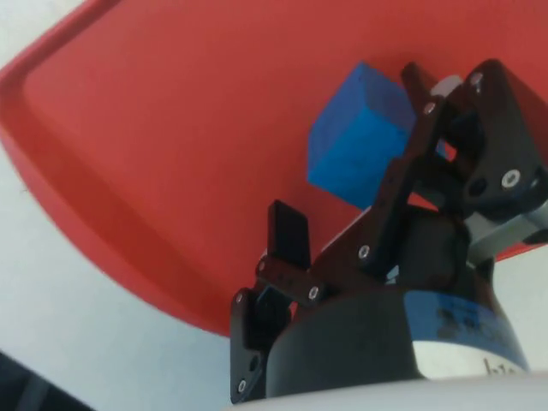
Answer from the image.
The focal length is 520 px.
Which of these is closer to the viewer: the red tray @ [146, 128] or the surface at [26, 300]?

the red tray @ [146, 128]

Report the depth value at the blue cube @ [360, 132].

22.6 centimetres

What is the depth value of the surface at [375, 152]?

23.1 centimetres

